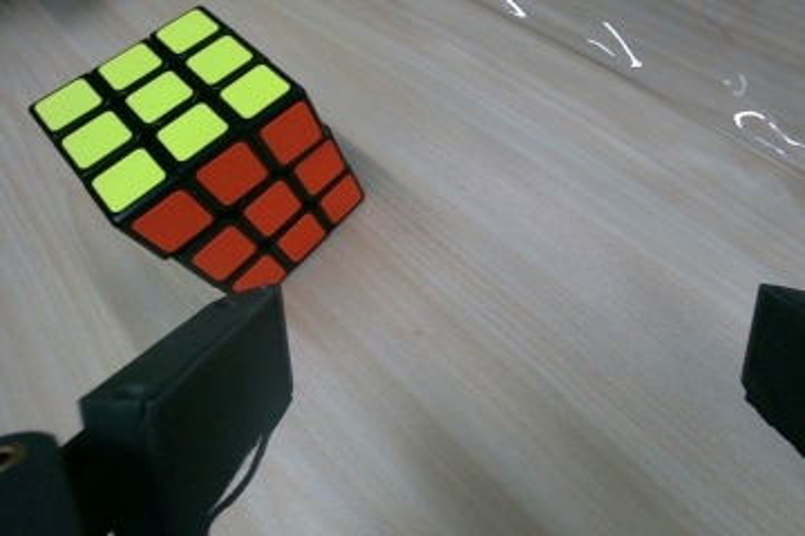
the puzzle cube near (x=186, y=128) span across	54 mm.
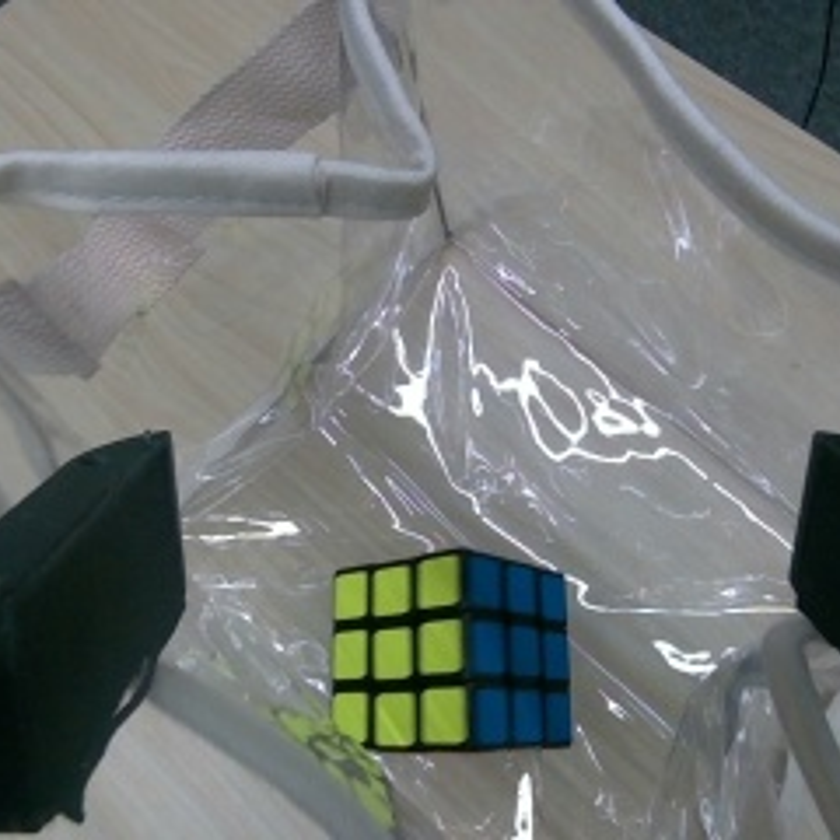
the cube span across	82 mm.
